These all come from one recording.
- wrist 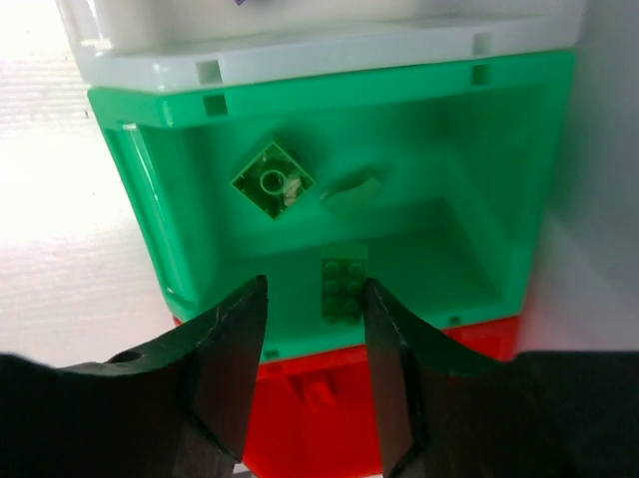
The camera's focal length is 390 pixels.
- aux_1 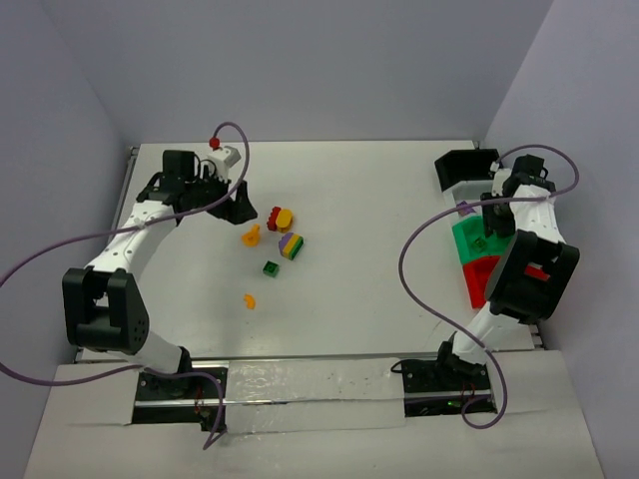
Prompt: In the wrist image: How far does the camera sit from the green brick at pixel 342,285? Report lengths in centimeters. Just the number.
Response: 14.1

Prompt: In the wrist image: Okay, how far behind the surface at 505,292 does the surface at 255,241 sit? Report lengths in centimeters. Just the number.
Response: 4.8

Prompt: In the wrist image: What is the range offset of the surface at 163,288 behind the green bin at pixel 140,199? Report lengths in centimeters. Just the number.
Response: 2.7

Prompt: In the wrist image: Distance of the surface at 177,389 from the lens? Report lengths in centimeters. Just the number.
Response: 6.5

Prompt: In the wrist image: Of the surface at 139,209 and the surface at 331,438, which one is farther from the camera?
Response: surface at 331,438

